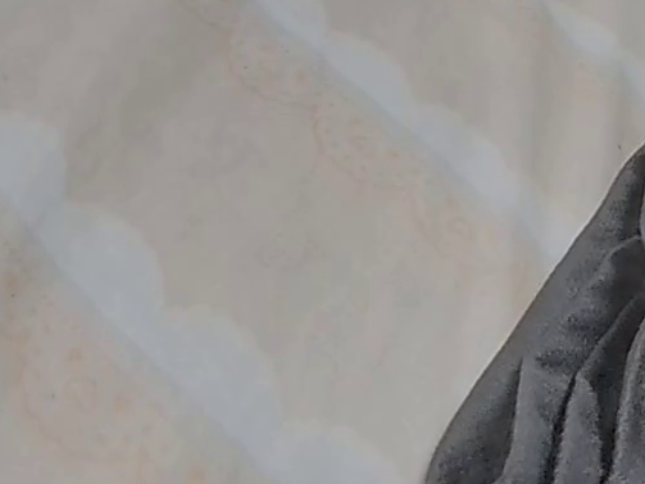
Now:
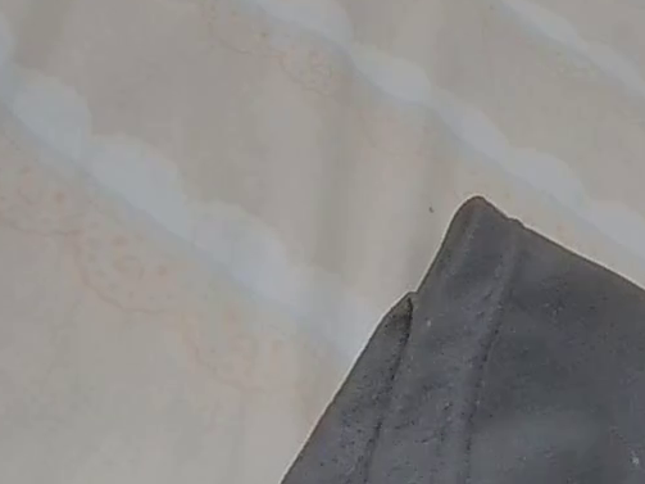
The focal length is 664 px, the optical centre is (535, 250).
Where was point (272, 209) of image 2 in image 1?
[487, 121]
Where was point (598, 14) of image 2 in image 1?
out of view
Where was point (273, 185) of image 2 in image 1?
[488, 101]
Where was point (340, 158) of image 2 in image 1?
[543, 90]
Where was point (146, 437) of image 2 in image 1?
[375, 290]
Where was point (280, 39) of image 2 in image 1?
out of view
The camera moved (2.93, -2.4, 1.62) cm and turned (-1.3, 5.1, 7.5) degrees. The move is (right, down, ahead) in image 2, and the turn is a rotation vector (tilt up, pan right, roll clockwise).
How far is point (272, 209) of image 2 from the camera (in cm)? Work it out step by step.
Match in image 1: (487, 121)
Lens distortion: too large to triangulate
Estimated depth ≈ 14.7 cm
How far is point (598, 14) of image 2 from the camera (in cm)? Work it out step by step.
Match in image 1: out of view, so can't triangulate
Estimated depth ≈ 26.6 cm
